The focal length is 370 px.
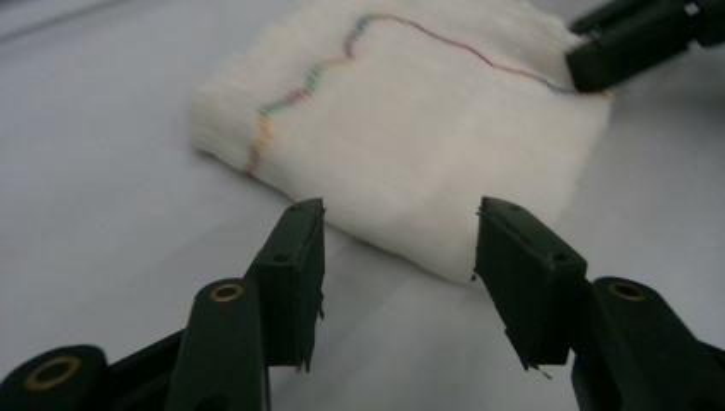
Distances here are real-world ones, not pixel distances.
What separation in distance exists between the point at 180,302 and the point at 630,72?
0.21m

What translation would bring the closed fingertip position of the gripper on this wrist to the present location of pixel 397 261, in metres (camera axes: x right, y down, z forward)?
(0.003, 0.013, 0.023)

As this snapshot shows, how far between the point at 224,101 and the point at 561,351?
135mm

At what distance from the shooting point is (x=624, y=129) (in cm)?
18.0

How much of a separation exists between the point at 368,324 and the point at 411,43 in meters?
0.12

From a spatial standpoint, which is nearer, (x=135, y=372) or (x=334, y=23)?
(x=135, y=372)

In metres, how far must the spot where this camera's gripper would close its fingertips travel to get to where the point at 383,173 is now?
0.02

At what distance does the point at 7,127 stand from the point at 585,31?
0.837ft

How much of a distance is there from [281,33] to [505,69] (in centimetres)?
10.3

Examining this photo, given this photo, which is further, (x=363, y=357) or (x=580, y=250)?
(x=580, y=250)

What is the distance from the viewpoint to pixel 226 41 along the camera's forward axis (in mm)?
174

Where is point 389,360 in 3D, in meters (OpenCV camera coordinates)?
(0.008, 0.050, 0.121)

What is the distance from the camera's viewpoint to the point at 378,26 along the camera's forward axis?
173 mm

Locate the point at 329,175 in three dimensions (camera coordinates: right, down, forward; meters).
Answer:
(-0.011, -0.010, 0.124)

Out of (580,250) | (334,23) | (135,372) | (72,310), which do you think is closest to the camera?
(135,372)

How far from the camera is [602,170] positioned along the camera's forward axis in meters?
0.17

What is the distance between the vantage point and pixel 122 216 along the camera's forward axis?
5.17 inches

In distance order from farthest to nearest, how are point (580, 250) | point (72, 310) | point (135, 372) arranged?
point (580, 250), point (72, 310), point (135, 372)

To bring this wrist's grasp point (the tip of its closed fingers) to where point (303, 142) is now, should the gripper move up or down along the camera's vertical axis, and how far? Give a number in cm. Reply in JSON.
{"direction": "up", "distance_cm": 3.1}

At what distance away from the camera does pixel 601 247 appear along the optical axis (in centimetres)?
14.9

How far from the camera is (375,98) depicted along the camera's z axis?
0.498ft

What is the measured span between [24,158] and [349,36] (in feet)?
0.45

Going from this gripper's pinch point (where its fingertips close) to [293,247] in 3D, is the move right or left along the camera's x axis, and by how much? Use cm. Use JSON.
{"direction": "left", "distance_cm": 2.3}

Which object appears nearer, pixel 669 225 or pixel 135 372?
pixel 135 372

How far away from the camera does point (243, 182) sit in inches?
5.64

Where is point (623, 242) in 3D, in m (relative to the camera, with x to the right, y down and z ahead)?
(0.107, 0.015, 0.151)

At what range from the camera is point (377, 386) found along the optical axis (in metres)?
0.12
